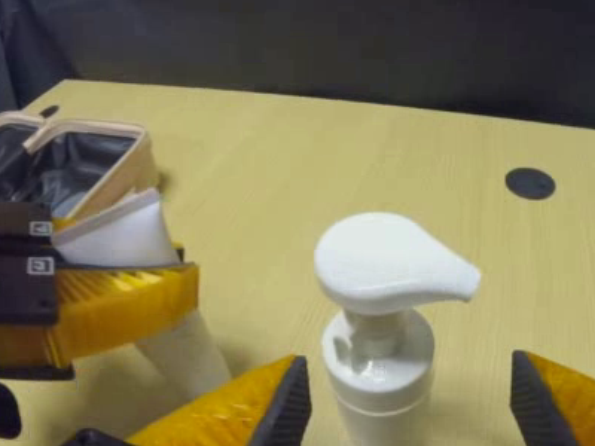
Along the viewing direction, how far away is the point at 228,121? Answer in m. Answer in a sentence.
It's about 0.678 m away.

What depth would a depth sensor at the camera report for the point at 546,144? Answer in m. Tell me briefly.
0.532 m, roughly.

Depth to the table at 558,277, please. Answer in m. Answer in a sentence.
The depth is 0.374 m.

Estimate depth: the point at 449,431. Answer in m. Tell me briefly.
Close to 0.290 m.

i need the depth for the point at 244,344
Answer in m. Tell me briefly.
Depth: 0.381 m.

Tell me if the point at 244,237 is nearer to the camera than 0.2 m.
no

